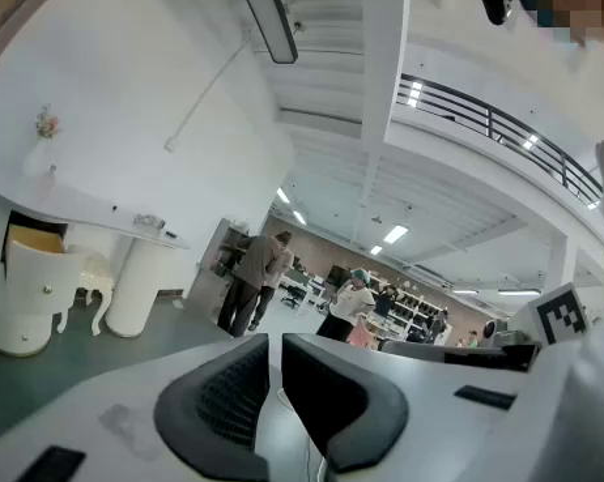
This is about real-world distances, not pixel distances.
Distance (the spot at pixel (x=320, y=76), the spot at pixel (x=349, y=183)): 1.98 metres
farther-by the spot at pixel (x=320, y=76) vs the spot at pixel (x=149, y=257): 0.58 metres
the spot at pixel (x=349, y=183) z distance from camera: 3.34 metres
